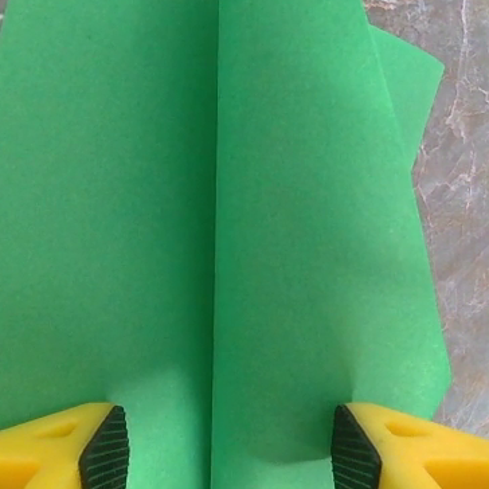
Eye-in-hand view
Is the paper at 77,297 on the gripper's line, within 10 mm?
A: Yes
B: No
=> B: No
